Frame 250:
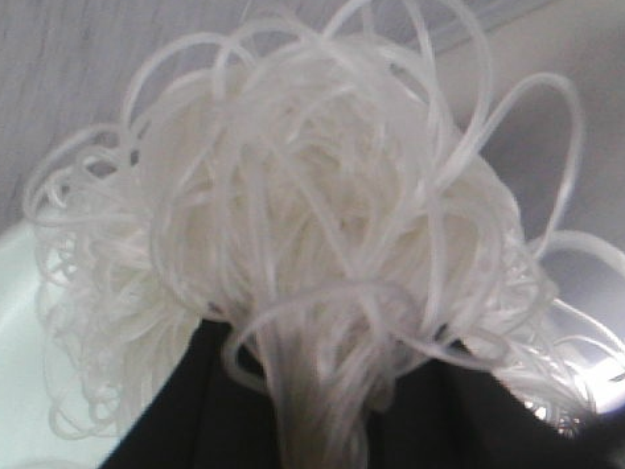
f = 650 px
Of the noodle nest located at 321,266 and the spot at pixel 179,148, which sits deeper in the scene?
spot at pixel 179,148
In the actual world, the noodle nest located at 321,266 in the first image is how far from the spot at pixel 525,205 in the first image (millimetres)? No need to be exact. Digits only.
150
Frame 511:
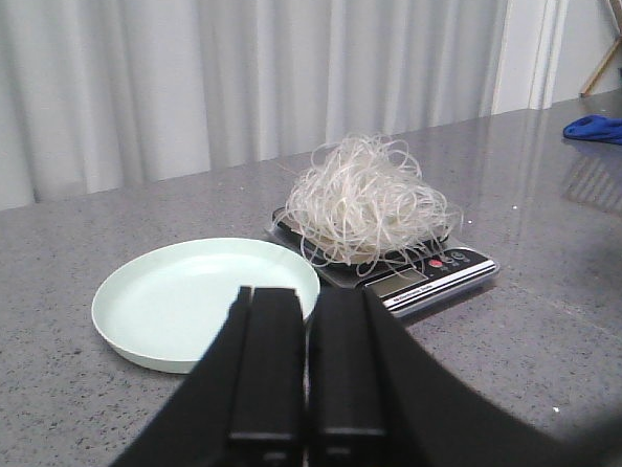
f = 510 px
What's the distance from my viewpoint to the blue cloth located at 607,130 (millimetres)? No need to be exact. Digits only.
930
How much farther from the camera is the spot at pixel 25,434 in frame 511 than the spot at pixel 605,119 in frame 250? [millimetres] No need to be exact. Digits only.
80
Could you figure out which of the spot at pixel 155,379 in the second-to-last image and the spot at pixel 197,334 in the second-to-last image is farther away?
spot at pixel 155,379 in the second-to-last image
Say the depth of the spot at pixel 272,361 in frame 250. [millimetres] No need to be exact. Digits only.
94
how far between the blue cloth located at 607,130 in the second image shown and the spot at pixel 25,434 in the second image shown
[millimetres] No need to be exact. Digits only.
985
